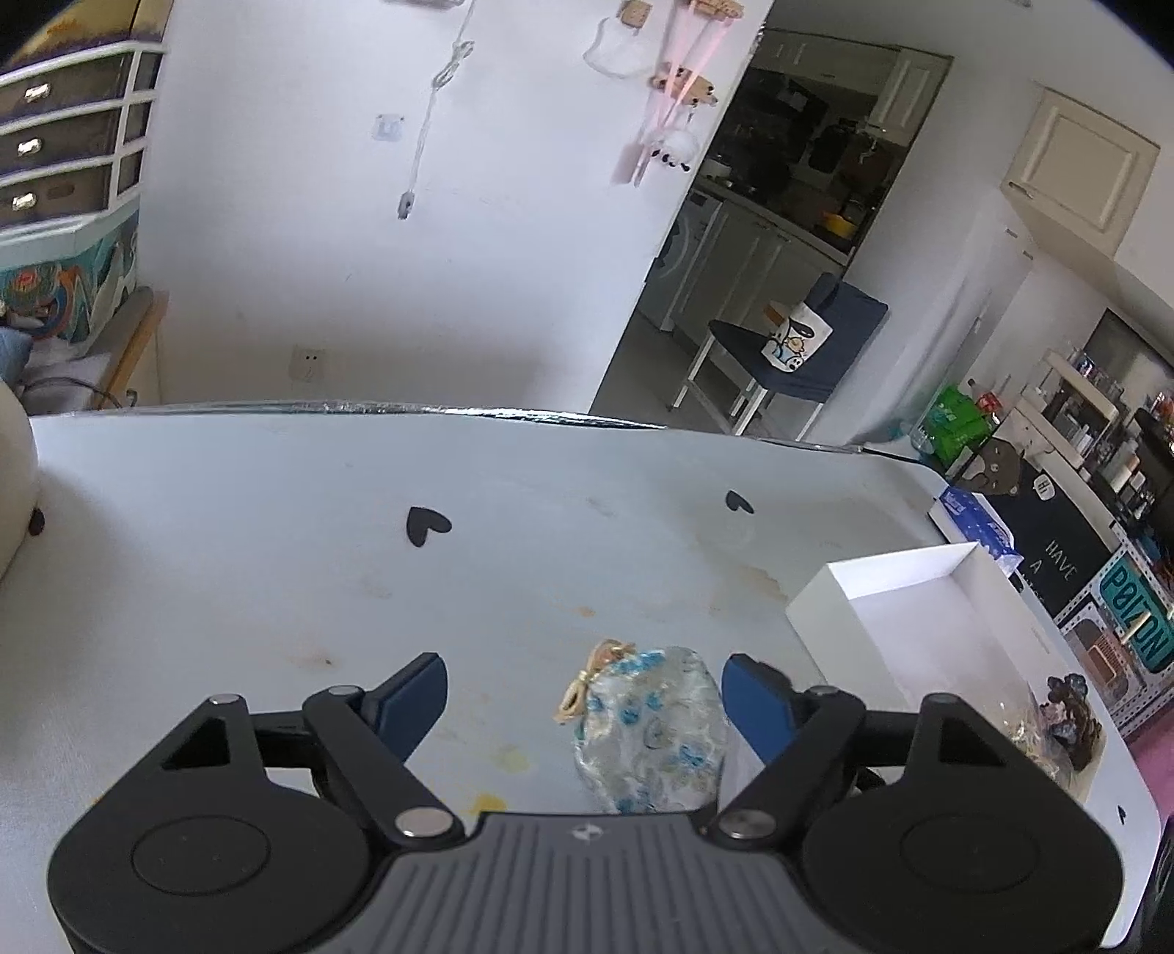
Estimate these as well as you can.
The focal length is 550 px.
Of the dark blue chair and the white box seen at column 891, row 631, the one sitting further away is the dark blue chair.
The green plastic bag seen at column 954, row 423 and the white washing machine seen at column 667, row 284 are 173.2 cm apart.
